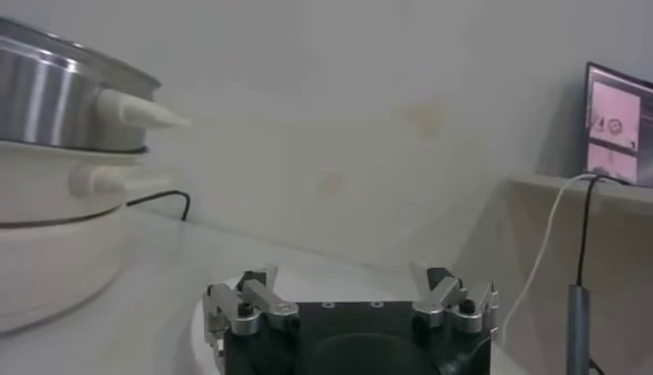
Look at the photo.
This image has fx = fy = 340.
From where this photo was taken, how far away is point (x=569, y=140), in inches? 27.9 in
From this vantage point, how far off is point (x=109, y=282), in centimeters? 35.7 cm
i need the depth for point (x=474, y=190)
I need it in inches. 27.3 in
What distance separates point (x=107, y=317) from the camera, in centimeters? 30.8 cm
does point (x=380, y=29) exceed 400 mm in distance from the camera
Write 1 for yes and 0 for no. 1
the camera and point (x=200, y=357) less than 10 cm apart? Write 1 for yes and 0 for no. 0
